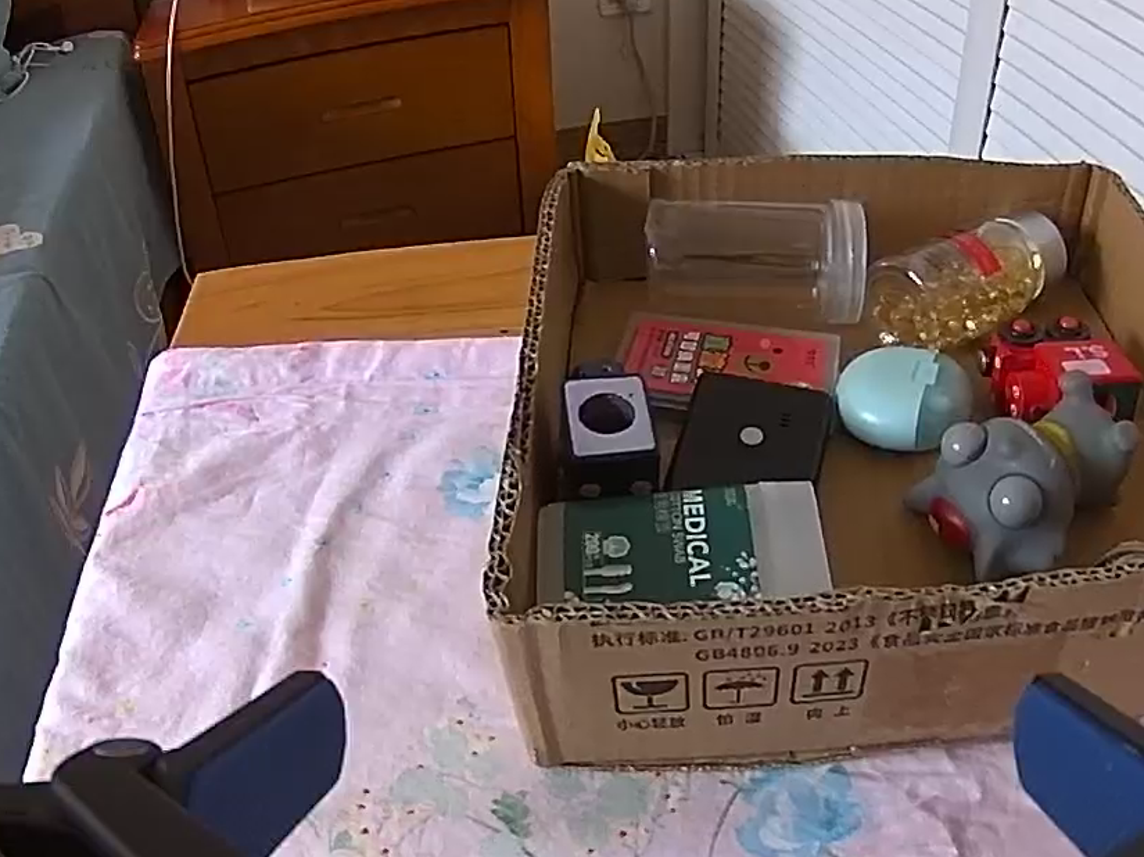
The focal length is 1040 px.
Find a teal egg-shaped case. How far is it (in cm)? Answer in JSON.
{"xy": [902, 400], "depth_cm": 36.5}
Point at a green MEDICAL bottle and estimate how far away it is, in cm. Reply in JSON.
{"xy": [680, 555], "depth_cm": 29.3}
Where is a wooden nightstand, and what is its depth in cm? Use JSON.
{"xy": [354, 90], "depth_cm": 108.6}
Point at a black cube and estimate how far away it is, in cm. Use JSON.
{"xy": [606, 430], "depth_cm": 33.0}
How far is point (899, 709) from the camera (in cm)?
28.6
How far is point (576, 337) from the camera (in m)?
0.436
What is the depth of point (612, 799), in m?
0.294
